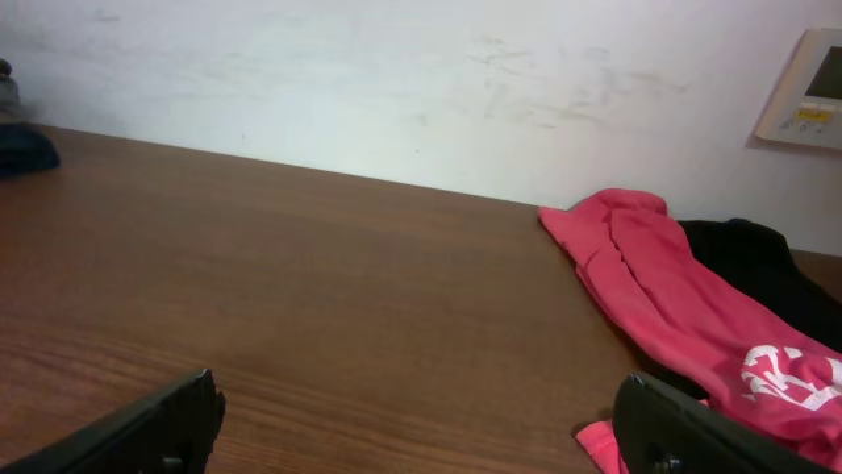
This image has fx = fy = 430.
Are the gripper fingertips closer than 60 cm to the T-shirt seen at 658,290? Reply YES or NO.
YES
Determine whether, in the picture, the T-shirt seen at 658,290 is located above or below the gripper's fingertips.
above
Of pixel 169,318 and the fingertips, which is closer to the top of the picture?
pixel 169,318
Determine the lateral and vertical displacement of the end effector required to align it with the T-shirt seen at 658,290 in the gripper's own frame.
right by 24.6 cm, then down by 16.1 cm
